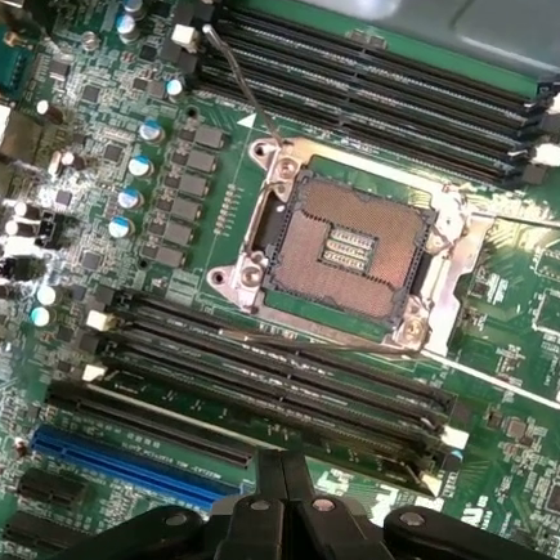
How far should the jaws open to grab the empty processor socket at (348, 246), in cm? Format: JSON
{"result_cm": 5.7}
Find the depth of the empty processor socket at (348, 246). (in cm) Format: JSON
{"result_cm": 21.3}
